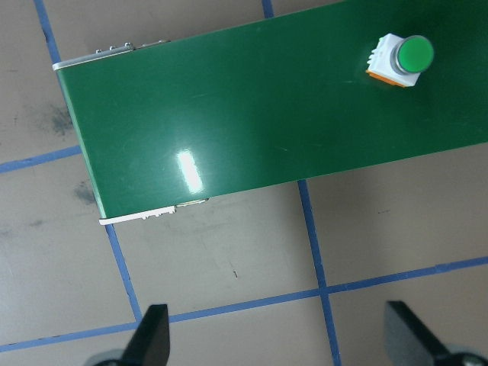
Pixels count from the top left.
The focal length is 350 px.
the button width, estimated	3 centimetres
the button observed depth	29 centimetres
